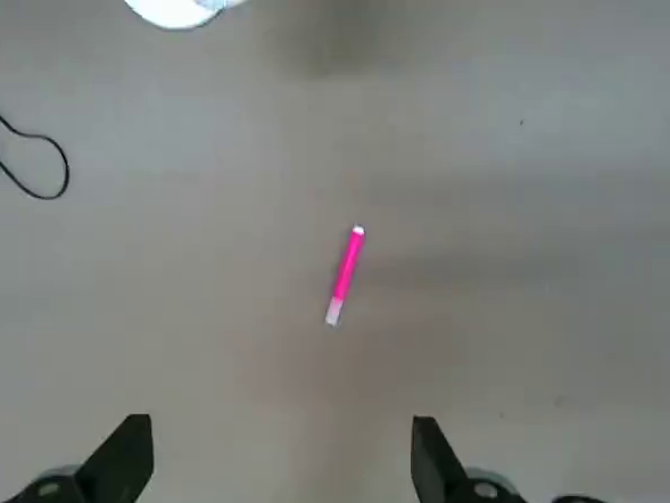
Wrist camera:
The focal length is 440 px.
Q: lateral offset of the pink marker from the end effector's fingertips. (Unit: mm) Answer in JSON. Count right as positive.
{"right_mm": 49}

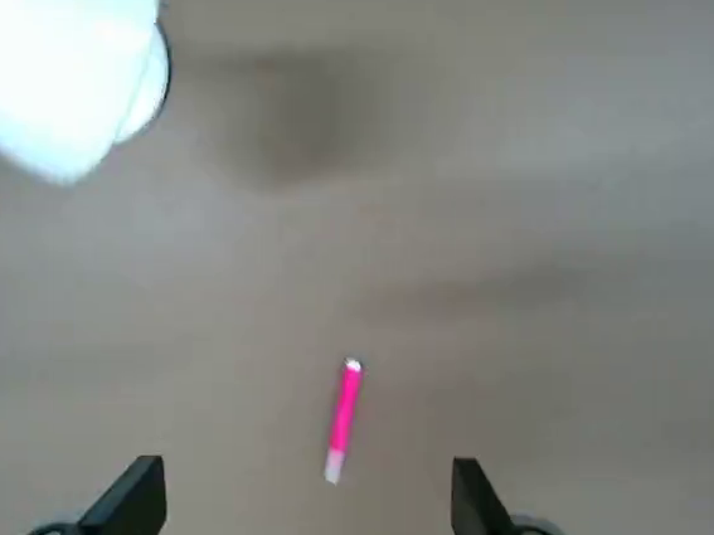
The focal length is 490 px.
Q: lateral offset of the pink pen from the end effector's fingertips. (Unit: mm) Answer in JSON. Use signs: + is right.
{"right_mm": 9}

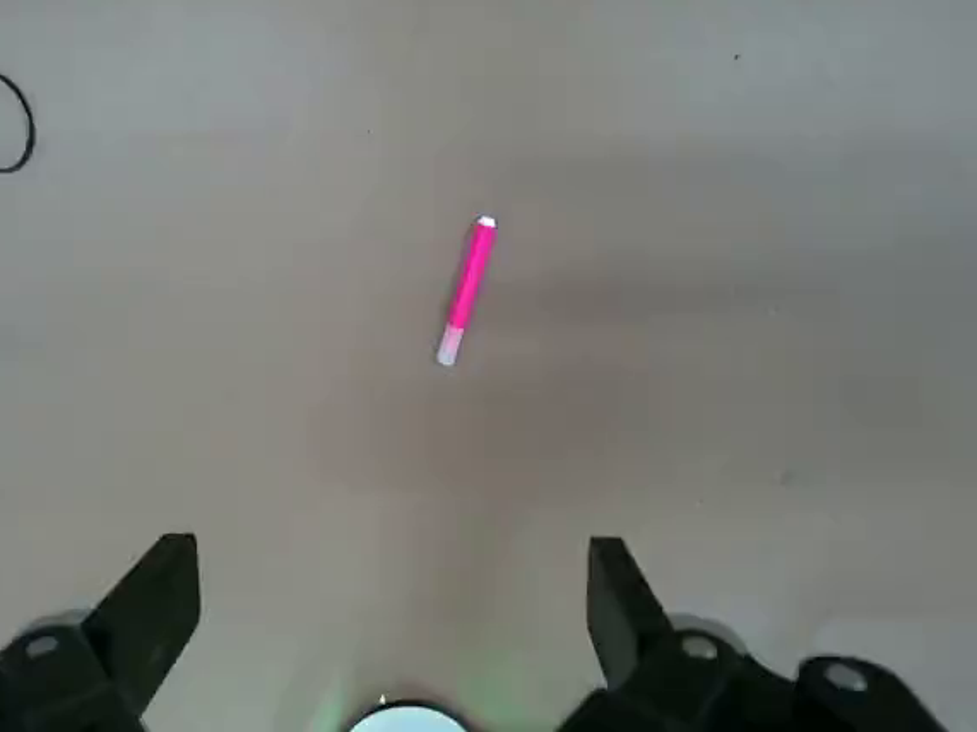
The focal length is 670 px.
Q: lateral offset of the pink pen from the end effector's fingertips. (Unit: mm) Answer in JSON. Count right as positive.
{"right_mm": 30}

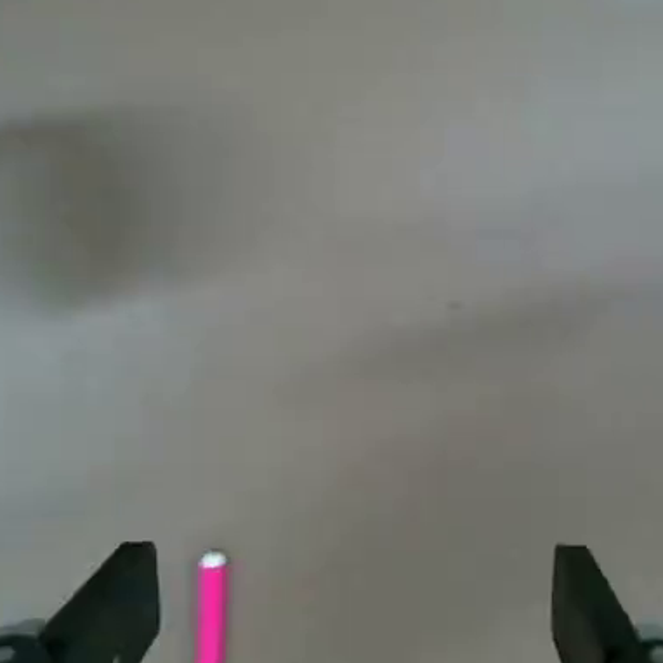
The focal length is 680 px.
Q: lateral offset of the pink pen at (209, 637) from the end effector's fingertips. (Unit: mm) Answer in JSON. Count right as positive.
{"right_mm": -122}

